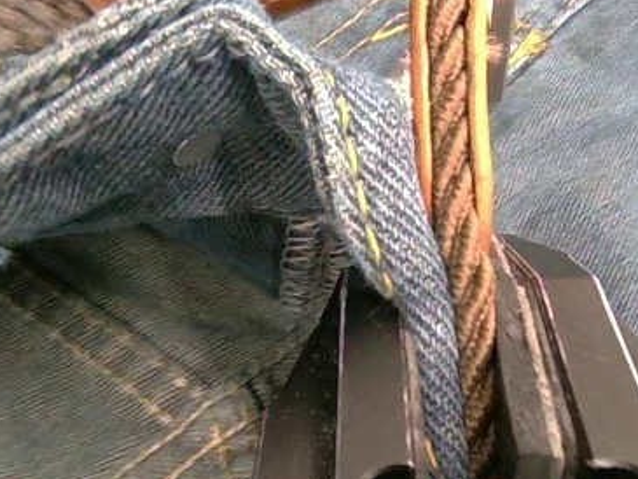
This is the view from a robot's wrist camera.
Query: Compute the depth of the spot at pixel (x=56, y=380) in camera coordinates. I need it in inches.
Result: about 4.9 inches
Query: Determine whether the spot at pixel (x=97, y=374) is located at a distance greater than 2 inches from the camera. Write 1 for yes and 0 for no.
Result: 1
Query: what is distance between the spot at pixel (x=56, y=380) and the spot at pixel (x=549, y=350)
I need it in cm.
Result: about 9.0 centimeters
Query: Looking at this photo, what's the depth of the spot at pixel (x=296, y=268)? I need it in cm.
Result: about 11.5 centimeters
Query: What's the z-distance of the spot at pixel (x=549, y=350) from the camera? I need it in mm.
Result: about 66 millimeters
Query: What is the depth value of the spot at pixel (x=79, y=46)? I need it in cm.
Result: about 7.5 centimeters
